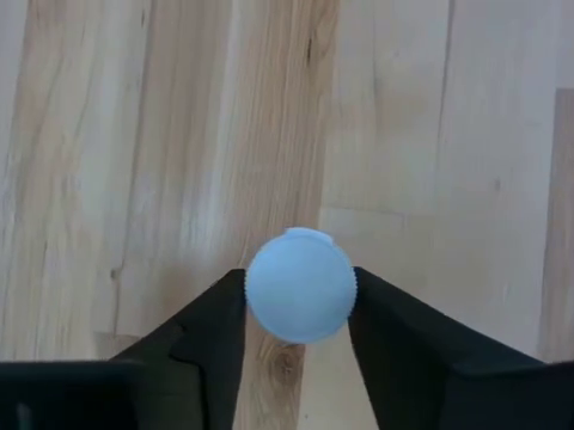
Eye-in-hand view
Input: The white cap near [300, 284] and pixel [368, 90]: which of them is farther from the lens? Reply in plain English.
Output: Probably pixel [368, 90].
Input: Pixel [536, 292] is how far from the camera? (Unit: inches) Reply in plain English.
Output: Its depth is about 6.2 in.
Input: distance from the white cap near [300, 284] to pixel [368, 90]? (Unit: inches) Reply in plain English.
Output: Looks like 4.0 in.
